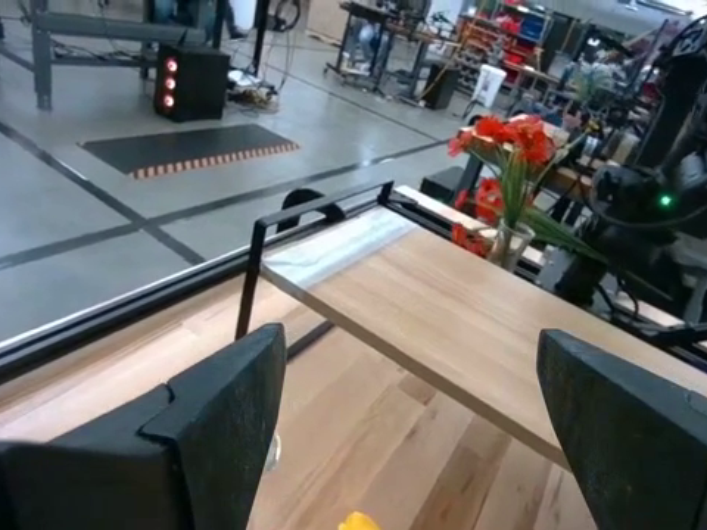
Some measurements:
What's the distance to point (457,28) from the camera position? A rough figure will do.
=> It's roughly 4.4 meters from the lens.
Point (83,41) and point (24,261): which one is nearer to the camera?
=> That would be point (24,261).
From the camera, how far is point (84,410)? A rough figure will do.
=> Close to 0.4 meters.
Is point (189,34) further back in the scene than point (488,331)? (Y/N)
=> Y
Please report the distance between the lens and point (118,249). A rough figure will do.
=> 2.0 meters or so.
